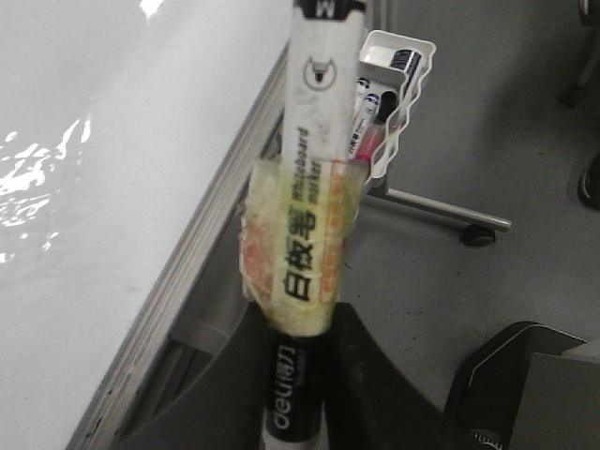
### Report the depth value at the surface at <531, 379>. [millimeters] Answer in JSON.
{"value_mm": 797}

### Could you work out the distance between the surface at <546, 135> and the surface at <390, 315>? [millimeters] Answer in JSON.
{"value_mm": 640}

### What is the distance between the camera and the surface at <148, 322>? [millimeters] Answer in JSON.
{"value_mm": 231}

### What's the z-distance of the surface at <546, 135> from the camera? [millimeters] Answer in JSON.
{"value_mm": 1232}

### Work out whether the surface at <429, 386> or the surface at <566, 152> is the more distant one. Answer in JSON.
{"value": "surface at <566, 152>"}

